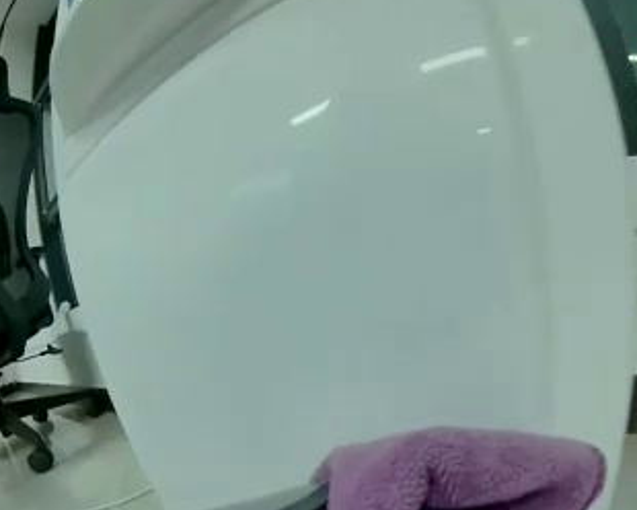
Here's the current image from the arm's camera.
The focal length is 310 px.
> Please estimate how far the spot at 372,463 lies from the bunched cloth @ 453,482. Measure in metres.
0.024m
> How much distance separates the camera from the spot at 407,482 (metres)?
Approximately 0.066m.
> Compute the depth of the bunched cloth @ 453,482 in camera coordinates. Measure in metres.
Somewhere near 0.065m.
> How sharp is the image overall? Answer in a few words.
Rather soft and slightly blurry
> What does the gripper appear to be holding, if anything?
It appears to be holding a fuzzy purple cloth.
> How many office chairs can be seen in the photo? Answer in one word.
One
